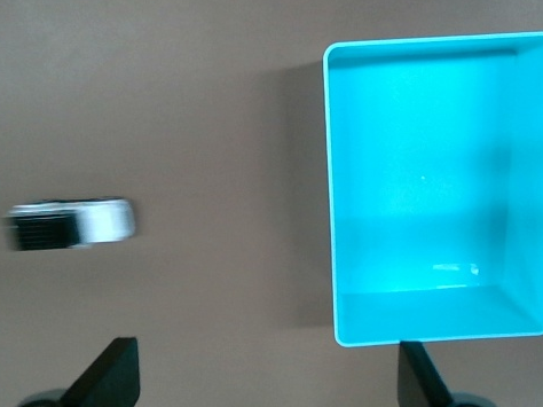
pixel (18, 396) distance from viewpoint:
0.578 m
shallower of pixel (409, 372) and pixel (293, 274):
Pixel (409, 372)
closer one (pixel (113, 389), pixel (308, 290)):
Pixel (113, 389)
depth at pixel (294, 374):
0.547 m
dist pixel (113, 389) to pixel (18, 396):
0.548 m
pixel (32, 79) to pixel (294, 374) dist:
0.440 m
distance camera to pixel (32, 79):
0.463 m
